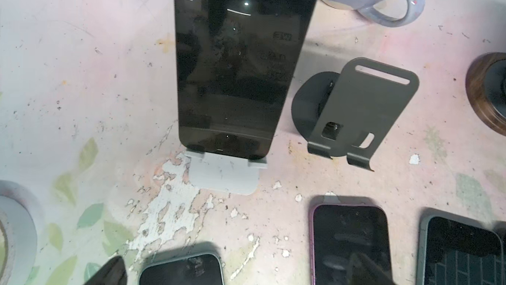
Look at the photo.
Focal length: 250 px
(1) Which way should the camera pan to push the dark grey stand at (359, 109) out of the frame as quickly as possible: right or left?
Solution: Left.
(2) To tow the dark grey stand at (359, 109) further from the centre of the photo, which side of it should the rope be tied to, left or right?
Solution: Right.
